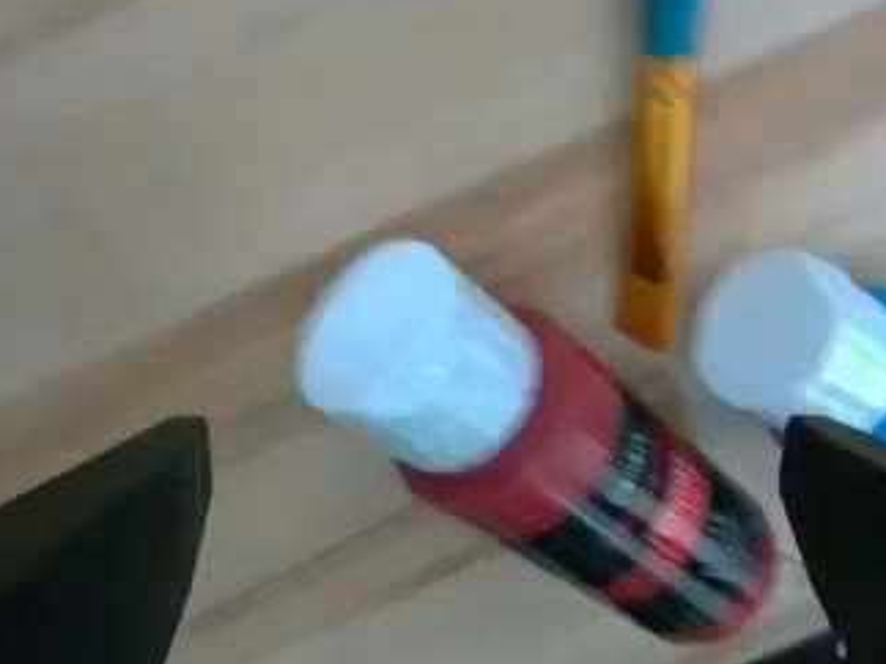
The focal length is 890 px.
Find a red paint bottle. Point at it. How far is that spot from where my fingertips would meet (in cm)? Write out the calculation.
Where the fingertips would meet: pixel (501, 449), depth ≈ 11.0 cm
Red paint bottle: pixel (530, 448), depth ≈ 12.6 cm
Ahead = object depth − fingertip depth = 12.6 − 11.0 = 1.6 cm
Right of the fingertips ≈ 0.6 cm
Down from the fingertips ≈ 0.3 cm
Straight-line distance = √(ahead² + right² + down²) = √(1.6² + 0.6² + 0.3²) = 1.7 cm
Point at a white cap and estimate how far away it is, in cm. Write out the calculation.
Pixel: (421, 355)
Opposite edges: (327, 286), (507, 444)
Span in pixels = √((507 − 327)² + (444 − 286)²) = 240 px
Actual span ≈ 3.4 cm
Depth = focal length × actual span ÷ span in pixels = 890 × 3.4 ÷ 240 = 12.6 cm
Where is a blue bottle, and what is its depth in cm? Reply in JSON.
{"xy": [816, 344], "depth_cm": 13.4}
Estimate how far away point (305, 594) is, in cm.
18.5
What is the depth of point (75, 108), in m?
0.110
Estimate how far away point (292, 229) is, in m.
0.128
